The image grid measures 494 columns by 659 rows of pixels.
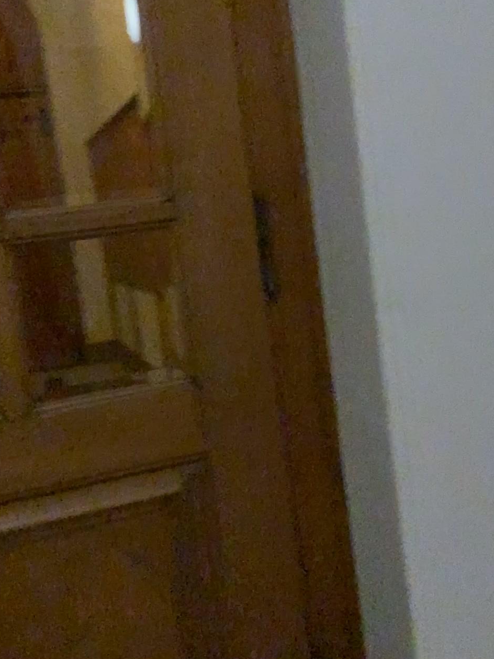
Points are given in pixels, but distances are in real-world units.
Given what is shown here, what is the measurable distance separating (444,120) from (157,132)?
21.8 inches

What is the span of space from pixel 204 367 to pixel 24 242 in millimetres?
438

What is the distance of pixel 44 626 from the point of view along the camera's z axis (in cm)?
168

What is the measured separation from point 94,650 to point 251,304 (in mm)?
759

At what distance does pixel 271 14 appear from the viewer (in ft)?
5.50

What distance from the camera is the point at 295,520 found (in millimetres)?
1836

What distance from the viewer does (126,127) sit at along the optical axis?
1642 millimetres

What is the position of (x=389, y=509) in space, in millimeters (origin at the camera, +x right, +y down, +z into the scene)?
(271, 341, 1628)

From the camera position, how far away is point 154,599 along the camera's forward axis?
5.74ft

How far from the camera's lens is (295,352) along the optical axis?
179cm

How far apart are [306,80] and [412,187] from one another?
0.97 ft

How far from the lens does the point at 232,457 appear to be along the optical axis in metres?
1.77

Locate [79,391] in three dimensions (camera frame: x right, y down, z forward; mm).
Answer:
(-328, 120, 1655)

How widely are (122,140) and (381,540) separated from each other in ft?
3.08

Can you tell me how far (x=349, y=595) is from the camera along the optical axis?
1.83 meters

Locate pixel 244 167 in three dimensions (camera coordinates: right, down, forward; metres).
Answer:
(-0.01, -0.33, 1.72)

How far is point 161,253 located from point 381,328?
0.46 m

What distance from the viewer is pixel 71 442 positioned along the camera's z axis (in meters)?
1.65
